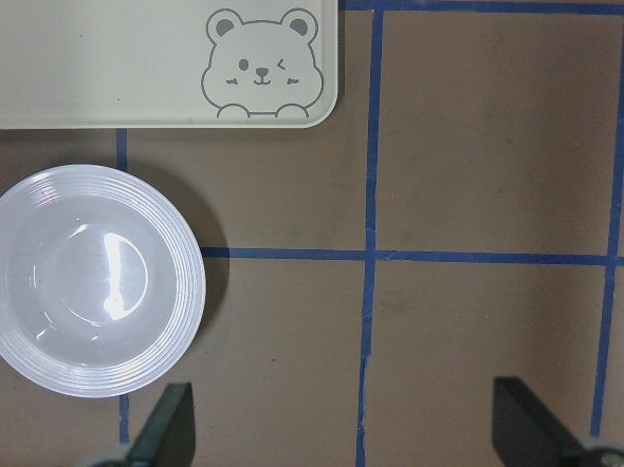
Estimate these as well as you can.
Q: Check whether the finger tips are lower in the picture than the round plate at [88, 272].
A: Yes.
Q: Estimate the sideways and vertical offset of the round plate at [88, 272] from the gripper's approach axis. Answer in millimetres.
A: It's 227 mm to the left and 30 mm down in the gripper's frame.
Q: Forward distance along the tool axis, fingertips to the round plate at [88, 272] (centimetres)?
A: 32.5 cm.
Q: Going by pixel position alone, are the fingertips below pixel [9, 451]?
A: No.
